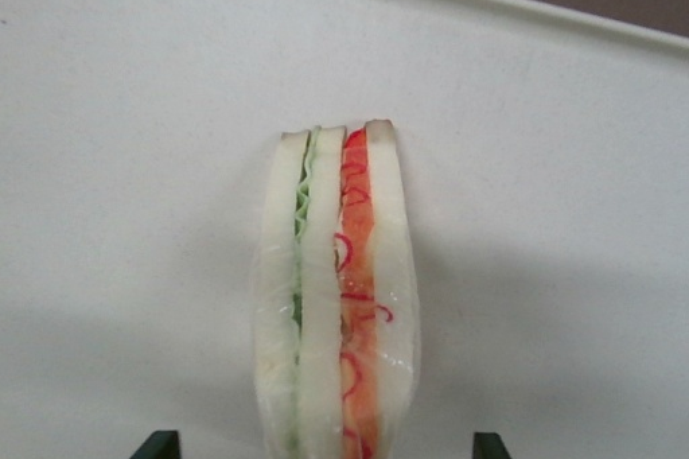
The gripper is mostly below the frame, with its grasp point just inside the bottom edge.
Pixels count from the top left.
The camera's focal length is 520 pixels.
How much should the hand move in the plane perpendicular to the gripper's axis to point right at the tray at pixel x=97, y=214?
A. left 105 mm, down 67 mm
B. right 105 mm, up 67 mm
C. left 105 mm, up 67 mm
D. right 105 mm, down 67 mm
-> C
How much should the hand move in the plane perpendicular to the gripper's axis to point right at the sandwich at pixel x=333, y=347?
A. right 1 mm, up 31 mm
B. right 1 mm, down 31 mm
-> A
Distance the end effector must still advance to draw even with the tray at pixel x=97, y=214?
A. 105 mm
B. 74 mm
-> B
